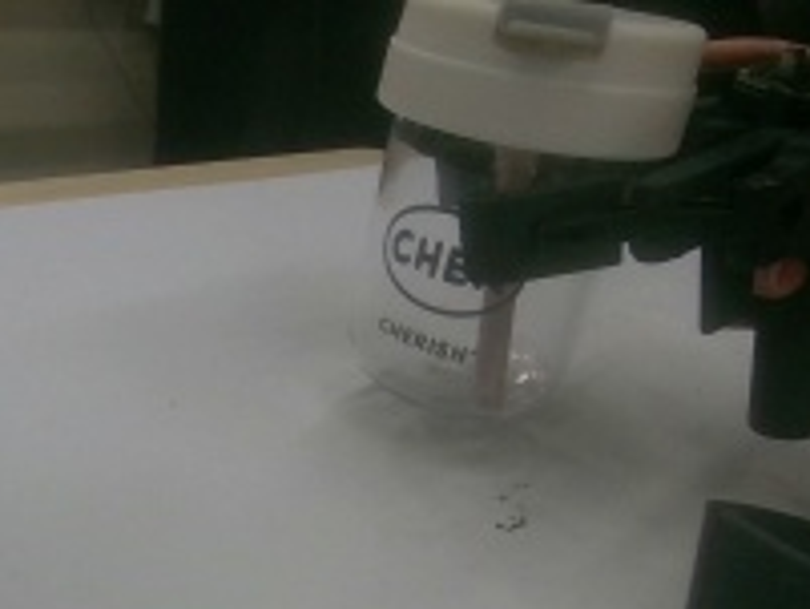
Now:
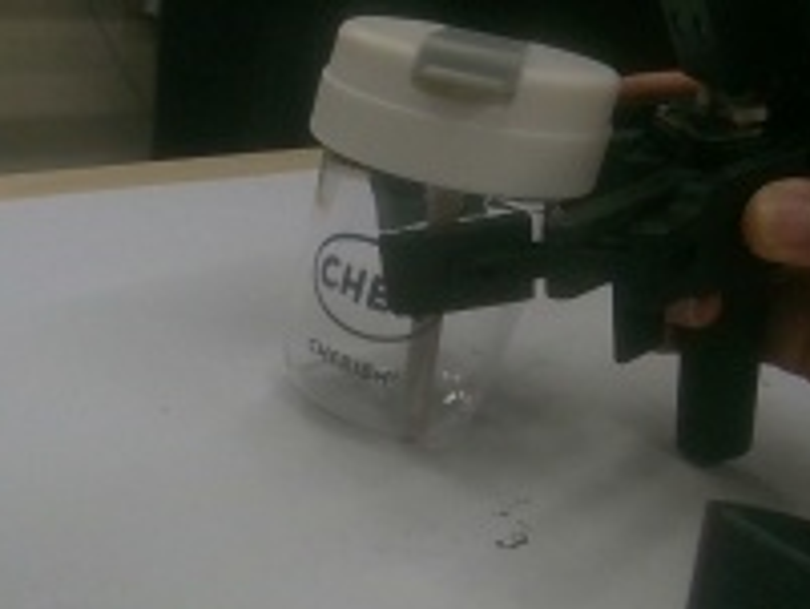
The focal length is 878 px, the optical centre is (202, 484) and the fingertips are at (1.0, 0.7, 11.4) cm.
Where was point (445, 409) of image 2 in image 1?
[518, 389]
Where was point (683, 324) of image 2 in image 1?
[764, 294]
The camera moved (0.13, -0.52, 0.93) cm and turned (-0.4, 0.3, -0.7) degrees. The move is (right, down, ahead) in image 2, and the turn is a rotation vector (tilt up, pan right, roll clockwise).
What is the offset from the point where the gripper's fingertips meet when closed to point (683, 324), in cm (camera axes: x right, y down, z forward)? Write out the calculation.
Match in image 1: (764, 294)
Lens distortion: too large to triangulate
Depth ≈ 24.7 cm
Right of the camera ≈ 13.7 cm
Down from the camera ≈ -4.5 cm
From the fingertips = (right, down, depth) − fingertips = (13.7, -4.5, 24.7) − (1.0, 0.7, 11.4) = (12.7, -5.2, 13.3) cm
If I closed now, would that point be between the fingertips? no
